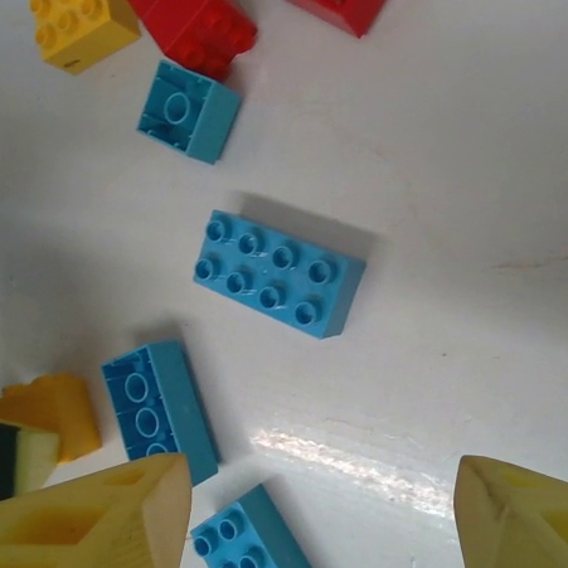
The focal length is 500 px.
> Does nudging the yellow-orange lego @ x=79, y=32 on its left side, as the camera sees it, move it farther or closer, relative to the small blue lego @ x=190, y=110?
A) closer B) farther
A) closer
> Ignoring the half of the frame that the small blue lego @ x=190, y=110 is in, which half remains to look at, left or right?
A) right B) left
A) right
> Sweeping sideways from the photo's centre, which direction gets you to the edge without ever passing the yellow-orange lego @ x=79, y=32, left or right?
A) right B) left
A) right
